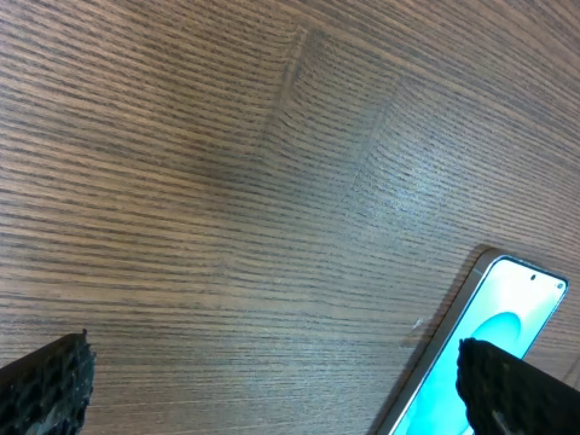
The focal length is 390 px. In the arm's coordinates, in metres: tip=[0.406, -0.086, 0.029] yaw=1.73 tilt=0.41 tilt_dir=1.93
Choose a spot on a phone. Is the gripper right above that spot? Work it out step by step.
Phone: pixel (511, 294)
Spot straight below the gripper: (229, 275)
Offset right in the image ≈ 0.138 m
Offset up in the image ≈ -0.036 m
Image right, in the arm's axes = (cos(yaw), sin(yaw)) = (cos(1.73), sin(1.73)) = (-0.159, 0.987)
Image up, in the arm's axes = (-sin(yaw), cos(yaw)) = (-0.987, -0.159)
Move = offset right × image right + offset up × image up = 0.138 × (-0.159, 0.987) + (-0.036) × (-0.987, -0.159) = (0.014, 0.142) m
New position = tip + move = (0.406, -0.086) + (0.014, 0.142) = (0.420, 0.056) m
Distance to move = √(0.014² + 0.142²) = 0.143 m
Lined up (within 0.02 m)? 0.143 ≥ 0.02, so no
